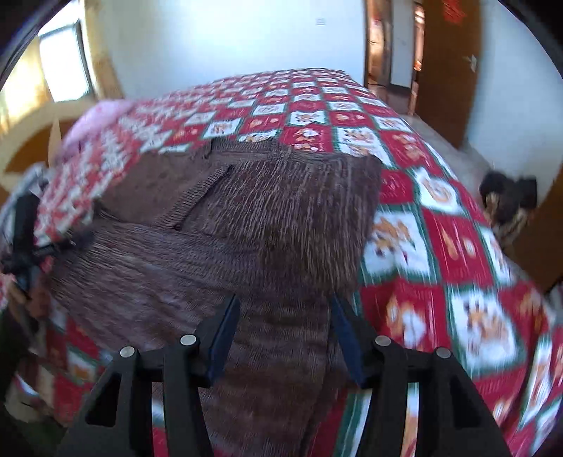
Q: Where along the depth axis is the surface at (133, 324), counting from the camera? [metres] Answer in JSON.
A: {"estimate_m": 0.163}
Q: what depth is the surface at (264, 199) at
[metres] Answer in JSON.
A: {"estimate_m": 0.241}
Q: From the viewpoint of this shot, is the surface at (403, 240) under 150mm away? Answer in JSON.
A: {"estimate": false}
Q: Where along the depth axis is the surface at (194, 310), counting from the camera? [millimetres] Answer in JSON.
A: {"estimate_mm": 171}
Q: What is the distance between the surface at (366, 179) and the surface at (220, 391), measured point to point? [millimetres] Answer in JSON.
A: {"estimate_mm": 250}
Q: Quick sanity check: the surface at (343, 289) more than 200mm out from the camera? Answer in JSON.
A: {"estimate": false}
